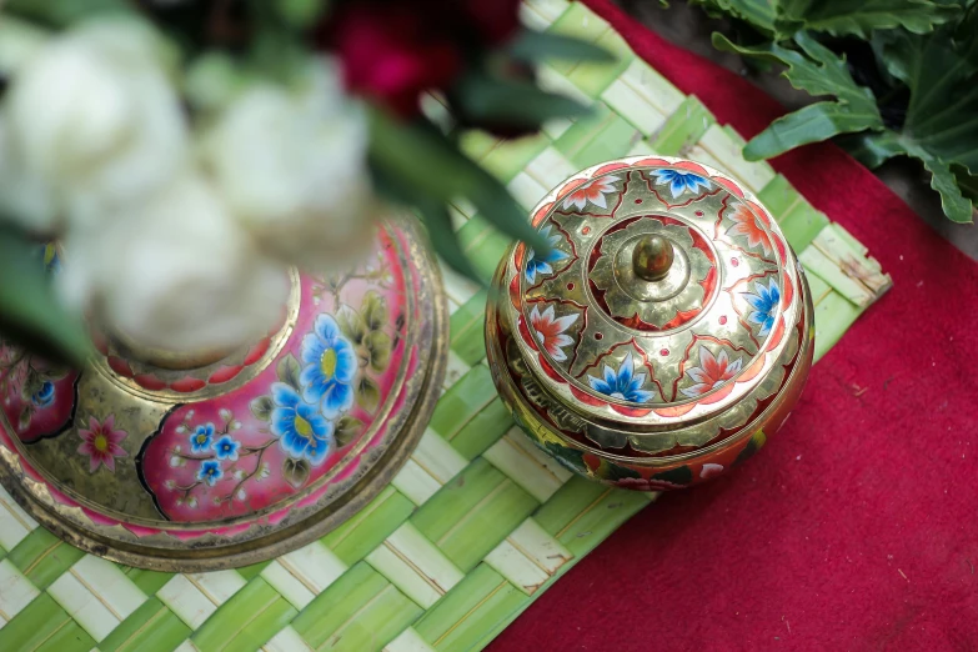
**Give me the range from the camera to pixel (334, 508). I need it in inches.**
29.3 inches.

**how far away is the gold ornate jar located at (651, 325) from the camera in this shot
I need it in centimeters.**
Its depth is about 61.8 centimeters.

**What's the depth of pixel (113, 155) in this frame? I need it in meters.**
Estimated at 0.414 meters.

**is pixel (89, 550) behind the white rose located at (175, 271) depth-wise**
Yes.

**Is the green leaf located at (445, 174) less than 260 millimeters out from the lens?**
No.

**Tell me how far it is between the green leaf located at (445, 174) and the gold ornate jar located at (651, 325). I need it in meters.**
Best guess: 0.208 meters.

